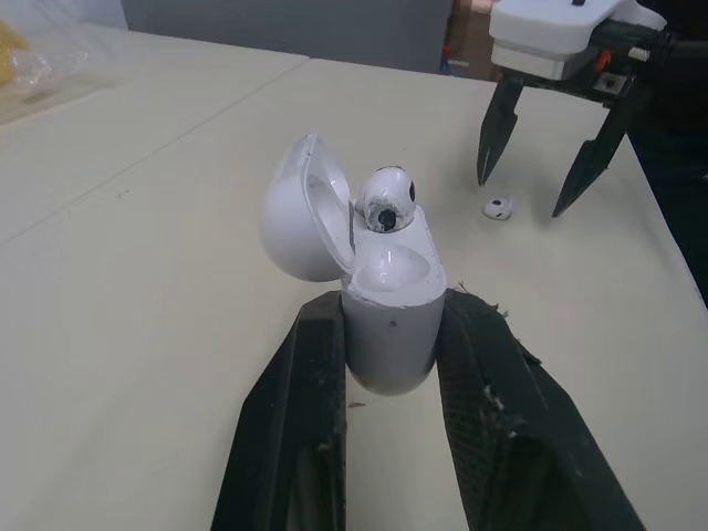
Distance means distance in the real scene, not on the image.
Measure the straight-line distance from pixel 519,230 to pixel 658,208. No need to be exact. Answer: They're about 14 cm apart.
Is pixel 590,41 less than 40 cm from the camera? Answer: Yes
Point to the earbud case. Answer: 389,282
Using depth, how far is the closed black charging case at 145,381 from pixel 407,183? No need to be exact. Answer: I can't find the closed black charging case in this picture.
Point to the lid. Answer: 298,210
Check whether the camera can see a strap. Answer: No
